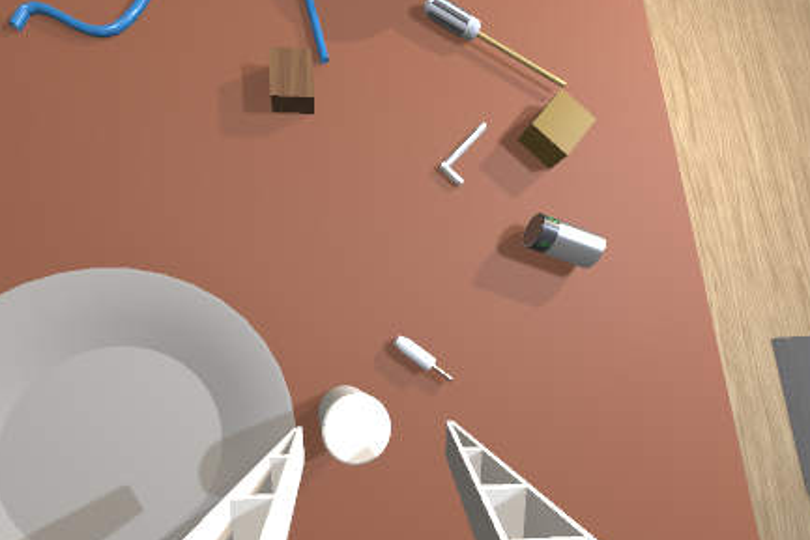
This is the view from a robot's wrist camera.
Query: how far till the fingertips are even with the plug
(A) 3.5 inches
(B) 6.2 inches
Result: (A)
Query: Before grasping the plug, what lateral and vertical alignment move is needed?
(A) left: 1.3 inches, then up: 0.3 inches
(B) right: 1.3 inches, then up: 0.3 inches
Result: (B)
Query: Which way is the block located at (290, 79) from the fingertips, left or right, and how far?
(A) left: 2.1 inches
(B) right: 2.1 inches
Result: (A)
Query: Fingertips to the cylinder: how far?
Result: 0.9 inches
